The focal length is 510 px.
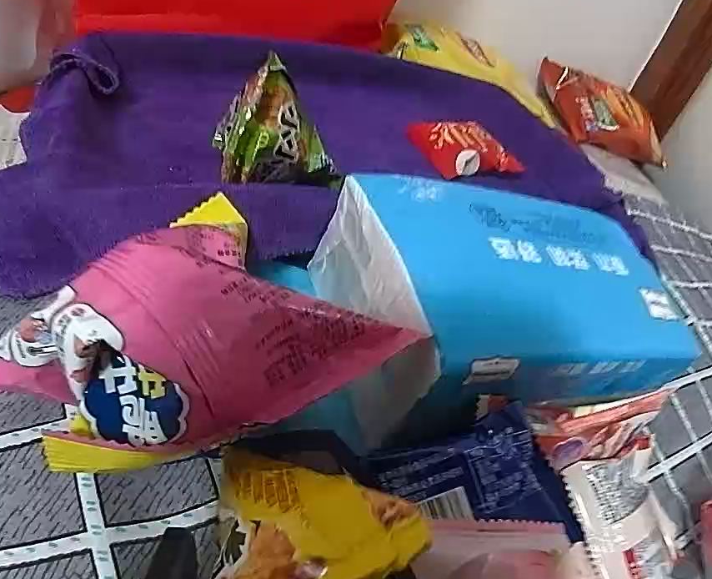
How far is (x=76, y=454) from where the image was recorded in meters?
0.103

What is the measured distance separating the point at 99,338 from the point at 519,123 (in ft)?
1.243

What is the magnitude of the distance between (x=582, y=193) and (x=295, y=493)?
30.6 cm

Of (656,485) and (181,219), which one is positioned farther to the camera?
(656,485)

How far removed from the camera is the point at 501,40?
527 mm

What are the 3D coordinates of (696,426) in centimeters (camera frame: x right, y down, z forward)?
(20.7, 6.6, 25.0)

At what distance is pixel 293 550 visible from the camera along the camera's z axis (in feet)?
0.275

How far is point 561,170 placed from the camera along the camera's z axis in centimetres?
34.7

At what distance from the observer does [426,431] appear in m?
0.158

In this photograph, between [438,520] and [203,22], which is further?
[203,22]

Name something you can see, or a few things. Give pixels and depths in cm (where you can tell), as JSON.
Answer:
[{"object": "purple towel", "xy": [138, 167]}, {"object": "big pink bag", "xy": [222, 325], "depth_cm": 11.2}, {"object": "red candy", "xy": [463, 146], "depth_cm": 32.0}, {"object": "blue tissue pack", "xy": [522, 284], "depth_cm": 16.5}, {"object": "yellow snack packet", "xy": [305, 517], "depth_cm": 9.0}, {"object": "green packet", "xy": [272, 125], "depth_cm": 20.3}]

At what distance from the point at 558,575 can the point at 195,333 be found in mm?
135

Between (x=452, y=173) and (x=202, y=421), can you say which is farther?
(x=452, y=173)

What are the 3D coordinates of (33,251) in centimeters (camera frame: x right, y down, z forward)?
(-11.5, -2.0, 16.2)

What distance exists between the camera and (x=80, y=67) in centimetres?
23.8

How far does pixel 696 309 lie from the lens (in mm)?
348

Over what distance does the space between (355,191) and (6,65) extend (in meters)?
0.272

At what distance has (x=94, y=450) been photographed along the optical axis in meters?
0.104
